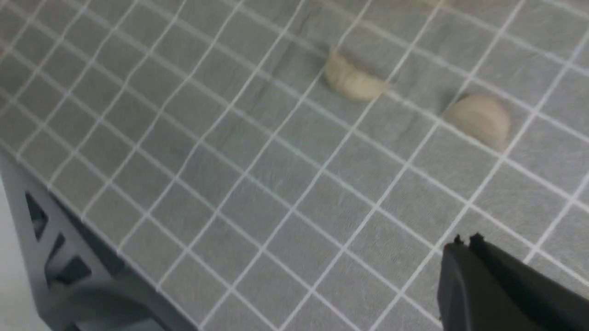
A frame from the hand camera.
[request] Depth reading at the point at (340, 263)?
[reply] 11.7 inches
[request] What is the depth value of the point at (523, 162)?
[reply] 11.0 inches
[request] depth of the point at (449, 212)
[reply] 11.3 inches
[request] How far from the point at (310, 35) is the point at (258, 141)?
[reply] 3.8 inches
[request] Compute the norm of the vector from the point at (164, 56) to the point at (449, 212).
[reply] 10.7 inches
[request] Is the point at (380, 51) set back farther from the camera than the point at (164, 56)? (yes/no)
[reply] no
